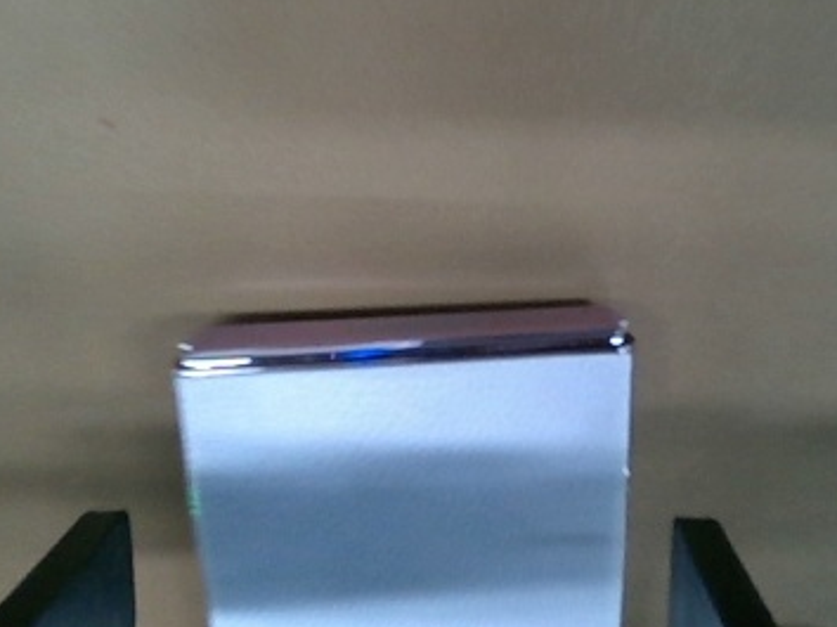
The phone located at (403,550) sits 0.3 cm from the gripper's fingertips.
